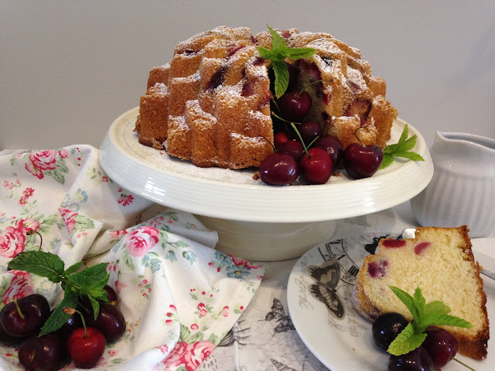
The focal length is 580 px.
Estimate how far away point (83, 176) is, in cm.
47.8
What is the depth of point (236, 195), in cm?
39.0
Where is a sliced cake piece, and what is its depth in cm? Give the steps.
Location: (433, 278)
Opposite edges: (366, 256), (486, 308)
Apparent span = √((486 - 366)² + (308 - 256)²) = 131 px
Physical span ≈ 9.1 cm
Distance from the camera = focal length × physical span / apparent span = 580 × 9.1 / 131 = 40.3 cm
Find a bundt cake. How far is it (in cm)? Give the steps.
Location: (242, 96)
Opposite edges: (140, 105), (384, 86)
Apparent span = √((384 - 140)² + (105 - 86)²) = 245 px
Physical span ≈ 19.1 cm
Distance from the camera = focal length × physical span / apparent span = 580 × 19.1 / 245 = 45.2 cm
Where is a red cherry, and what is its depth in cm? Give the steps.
Location: (86, 347)
Opposite edges: (81, 368), (90, 327)
Apparent span = √((90 - 81)² + (368 - 327)²) = 42 px
Physical span ≈ 2.5 cm
Distance from the camera = focal length × physical span / apparent span = 580 × 2.5 / 42 = 34.5 cm
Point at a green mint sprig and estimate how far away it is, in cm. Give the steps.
Location: (67, 281)
Opposite edges: (15, 256), (107, 301)
Apparent span = √((107 - 15)² + (301 - 256)²) = 102 px
Physical span ≈ 6.4 cm
Distance from the camera = focal length × physical span / apparent span = 580 × 6.4 / 102 = 36.4 cm
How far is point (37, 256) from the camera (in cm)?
37.2
